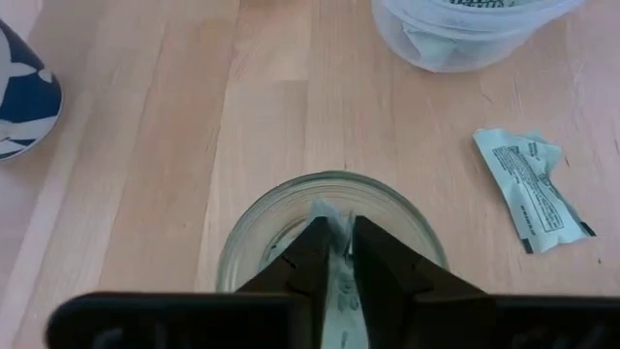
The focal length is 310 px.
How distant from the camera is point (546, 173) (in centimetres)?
14.0

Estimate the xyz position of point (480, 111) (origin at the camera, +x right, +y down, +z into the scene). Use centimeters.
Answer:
(8.5, -3.3, 15.8)

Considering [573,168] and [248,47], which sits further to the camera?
[248,47]

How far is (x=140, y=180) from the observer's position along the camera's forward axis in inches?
6.34

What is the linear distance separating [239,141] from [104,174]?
7.4 centimetres

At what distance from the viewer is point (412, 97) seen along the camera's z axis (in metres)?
0.164

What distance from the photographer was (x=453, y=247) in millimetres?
137

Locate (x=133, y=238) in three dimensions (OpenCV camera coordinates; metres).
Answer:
(-0.087, 0.030, 0.151)

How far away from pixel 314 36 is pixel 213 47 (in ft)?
0.199

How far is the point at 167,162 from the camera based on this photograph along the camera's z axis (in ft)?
0.536

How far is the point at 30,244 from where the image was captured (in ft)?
0.505

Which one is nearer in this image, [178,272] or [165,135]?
[178,272]

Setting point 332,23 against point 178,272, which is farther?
point 332,23

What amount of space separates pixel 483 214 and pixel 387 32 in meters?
0.102

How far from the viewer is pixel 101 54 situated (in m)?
0.192

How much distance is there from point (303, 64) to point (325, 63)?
12mm

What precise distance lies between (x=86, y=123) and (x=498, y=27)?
0.212 metres

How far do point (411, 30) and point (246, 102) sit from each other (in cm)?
9.0

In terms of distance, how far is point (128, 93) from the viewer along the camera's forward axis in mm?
181

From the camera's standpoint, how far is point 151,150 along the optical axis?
0.167 metres

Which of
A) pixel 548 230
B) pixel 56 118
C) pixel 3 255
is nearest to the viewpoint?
pixel 548 230

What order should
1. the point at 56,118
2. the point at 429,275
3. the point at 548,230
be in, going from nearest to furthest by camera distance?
the point at 429,275 → the point at 548,230 → the point at 56,118

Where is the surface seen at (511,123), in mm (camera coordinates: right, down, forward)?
(98, -27, 154)
